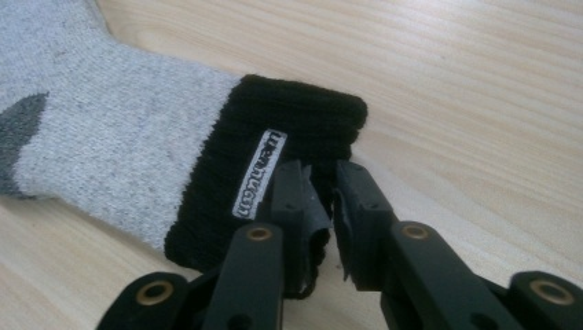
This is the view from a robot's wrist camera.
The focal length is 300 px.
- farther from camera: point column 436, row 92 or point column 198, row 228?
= point column 436, row 92
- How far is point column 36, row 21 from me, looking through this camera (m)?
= 0.182
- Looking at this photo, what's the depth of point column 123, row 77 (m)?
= 0.167
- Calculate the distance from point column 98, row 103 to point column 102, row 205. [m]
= 0.058
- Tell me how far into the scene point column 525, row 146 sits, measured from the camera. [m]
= 0.145
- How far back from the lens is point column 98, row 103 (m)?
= 0.164
